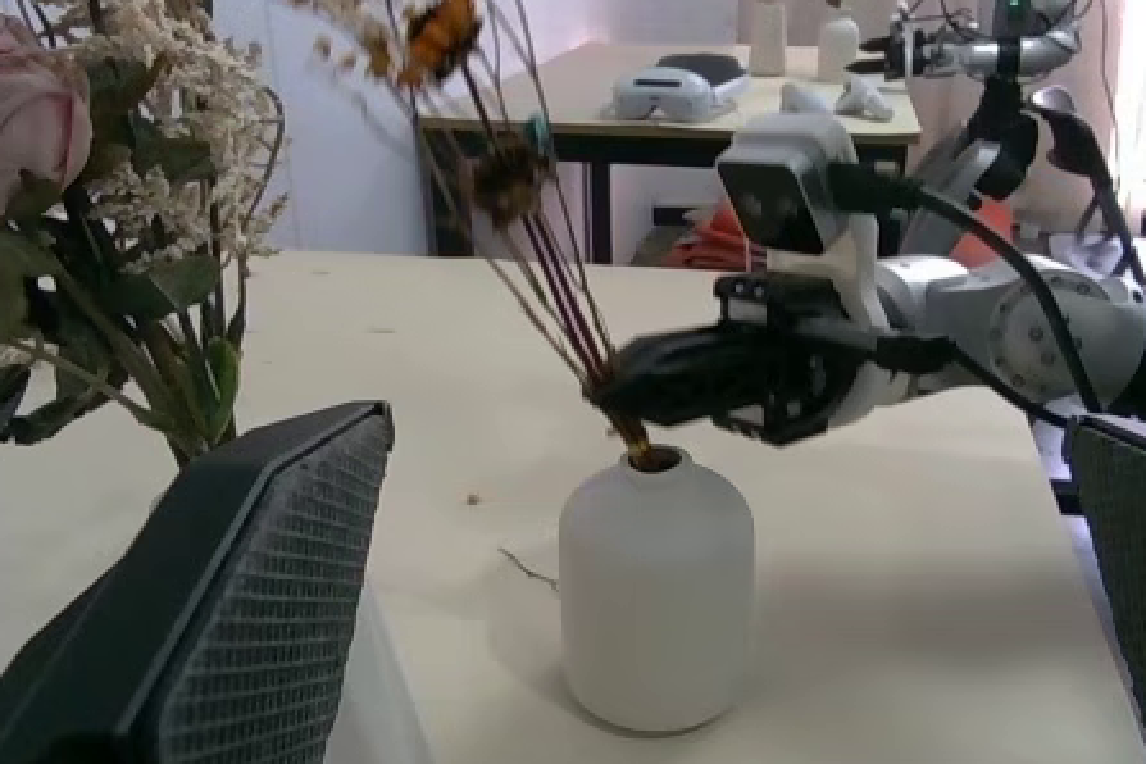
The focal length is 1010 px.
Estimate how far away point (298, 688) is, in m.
0.078
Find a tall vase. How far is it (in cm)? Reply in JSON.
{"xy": [652, 542], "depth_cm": 34.2}
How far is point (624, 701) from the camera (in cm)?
36.2
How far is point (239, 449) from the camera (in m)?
0.082
